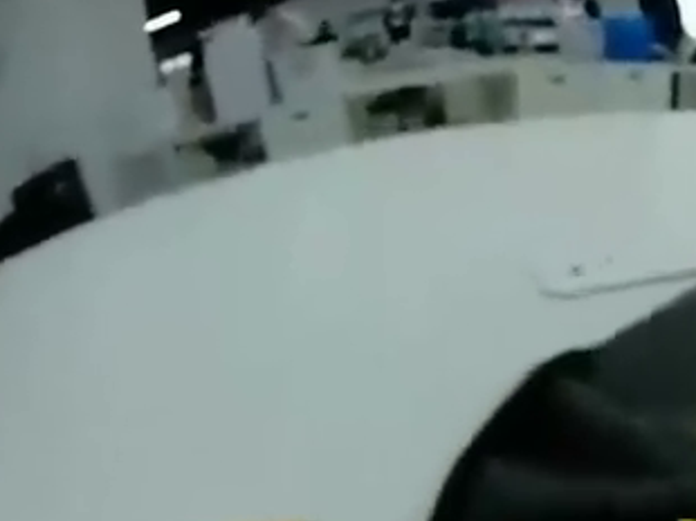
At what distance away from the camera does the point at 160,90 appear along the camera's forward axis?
2086 mm

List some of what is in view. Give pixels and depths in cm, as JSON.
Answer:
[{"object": "white table", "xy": [203, 362], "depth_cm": 33.6}]

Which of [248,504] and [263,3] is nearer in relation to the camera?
[248,504]

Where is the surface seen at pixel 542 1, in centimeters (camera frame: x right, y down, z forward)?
(208.9, -327.7, 490.2)

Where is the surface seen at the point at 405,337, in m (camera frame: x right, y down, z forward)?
(0.036, 0.049, 0.297)

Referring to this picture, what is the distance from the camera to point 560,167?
52.8cm

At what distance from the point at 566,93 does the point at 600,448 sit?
2.165 m

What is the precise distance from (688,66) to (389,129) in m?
3.010

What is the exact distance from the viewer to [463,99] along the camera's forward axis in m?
4.115

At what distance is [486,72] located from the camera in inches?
81.14

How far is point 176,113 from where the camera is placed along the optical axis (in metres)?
2.143

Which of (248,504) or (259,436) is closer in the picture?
(248,504)

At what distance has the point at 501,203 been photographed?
459mm

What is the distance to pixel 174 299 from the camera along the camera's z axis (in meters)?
0.450

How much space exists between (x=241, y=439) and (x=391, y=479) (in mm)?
97

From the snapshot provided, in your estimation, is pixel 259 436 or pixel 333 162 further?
pixel 333 162

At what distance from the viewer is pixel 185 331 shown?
0.385 m

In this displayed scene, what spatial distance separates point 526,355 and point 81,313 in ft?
1.607
